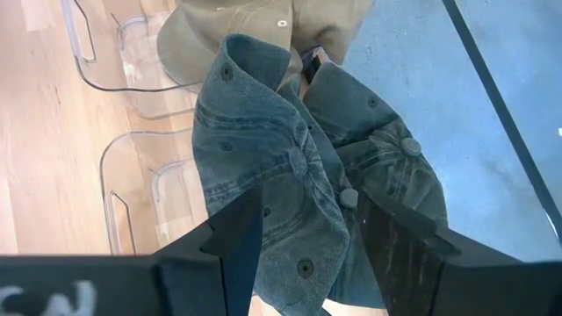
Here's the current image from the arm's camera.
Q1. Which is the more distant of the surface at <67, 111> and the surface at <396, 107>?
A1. the surface at <396, 107>

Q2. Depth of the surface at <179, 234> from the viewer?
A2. 34.2 centimetres

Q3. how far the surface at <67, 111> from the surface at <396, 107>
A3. 134.1 centimetres

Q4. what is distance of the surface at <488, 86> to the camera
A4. 149.9 centimetres

